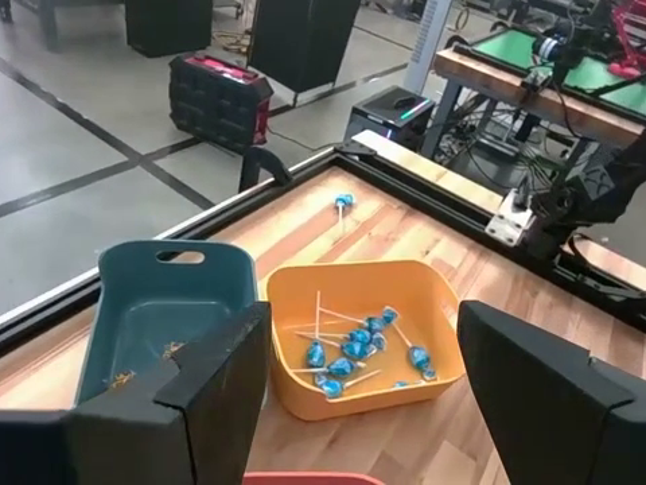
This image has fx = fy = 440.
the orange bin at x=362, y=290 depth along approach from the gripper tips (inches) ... 14.0
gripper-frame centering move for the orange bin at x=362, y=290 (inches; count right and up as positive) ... (1.0, -6.4)
